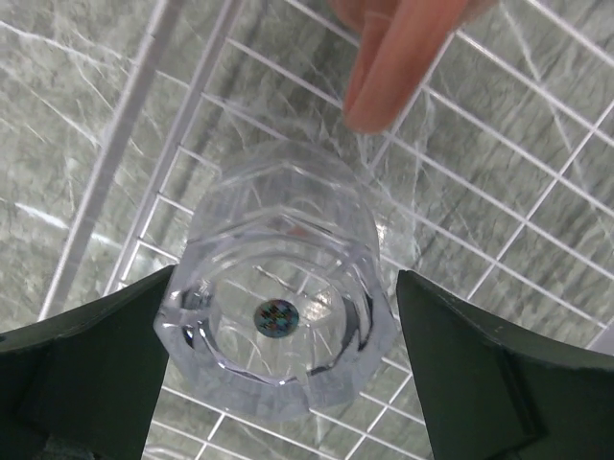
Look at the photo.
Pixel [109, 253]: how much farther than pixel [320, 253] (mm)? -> Roughly 132 mm.
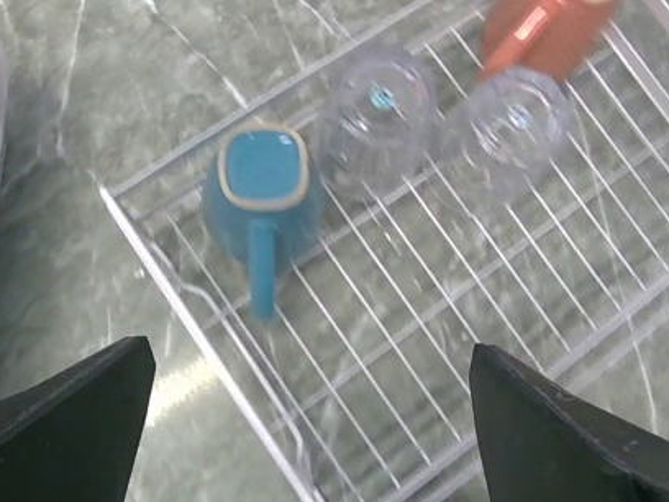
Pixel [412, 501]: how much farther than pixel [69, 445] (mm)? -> Roughly 372 mm.
